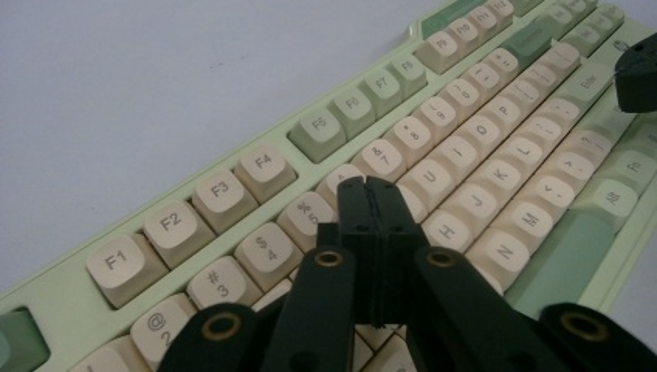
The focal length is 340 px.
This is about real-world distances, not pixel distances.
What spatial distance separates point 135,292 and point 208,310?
0.199 feet

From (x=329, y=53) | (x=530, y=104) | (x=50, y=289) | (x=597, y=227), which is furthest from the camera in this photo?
(x=329, y=53)

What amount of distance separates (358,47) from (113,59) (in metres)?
0.160

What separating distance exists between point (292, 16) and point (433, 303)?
24.2cm

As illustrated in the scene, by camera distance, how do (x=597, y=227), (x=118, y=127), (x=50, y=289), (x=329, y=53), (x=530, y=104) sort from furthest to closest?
(x=329, y=53) > (x=118, y=127) > (x=530, y=104) > (x=597, y=227) > (x=50, y=289)

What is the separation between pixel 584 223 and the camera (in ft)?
0.424

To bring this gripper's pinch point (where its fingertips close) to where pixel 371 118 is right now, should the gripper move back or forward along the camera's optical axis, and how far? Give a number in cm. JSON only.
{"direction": "forward", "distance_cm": 3.5}

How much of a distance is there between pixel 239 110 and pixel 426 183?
117 millimetres

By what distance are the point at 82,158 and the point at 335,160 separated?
13.3 centimetres

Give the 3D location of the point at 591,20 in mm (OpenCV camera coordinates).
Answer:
(158, -100, 201)

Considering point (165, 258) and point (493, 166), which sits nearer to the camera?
point (165, 258)

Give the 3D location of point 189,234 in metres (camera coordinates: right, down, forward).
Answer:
(-0.046, 0.016, 0.111)

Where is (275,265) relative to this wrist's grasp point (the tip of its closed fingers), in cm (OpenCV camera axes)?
(-2.7, 1.8, -0.4)

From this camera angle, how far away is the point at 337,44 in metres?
0.231

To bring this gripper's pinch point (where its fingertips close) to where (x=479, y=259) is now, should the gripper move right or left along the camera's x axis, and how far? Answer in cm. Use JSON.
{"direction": "right", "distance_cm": 4.4}

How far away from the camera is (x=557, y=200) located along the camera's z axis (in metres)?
0.132

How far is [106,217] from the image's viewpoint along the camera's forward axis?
15.4cm

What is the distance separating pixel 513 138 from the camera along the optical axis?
0.493ft

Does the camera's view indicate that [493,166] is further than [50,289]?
Yes

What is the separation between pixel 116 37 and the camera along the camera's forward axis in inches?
8.91

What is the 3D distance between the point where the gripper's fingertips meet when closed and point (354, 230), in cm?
3.8

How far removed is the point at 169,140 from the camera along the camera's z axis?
0.180 meters

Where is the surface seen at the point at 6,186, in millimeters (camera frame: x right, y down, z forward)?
(-155, 0, 161)

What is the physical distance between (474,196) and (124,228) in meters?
0.130

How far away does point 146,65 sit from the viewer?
0.696 ft

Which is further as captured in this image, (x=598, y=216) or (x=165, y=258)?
(x=598, y=216)

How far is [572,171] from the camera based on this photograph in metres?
0.141
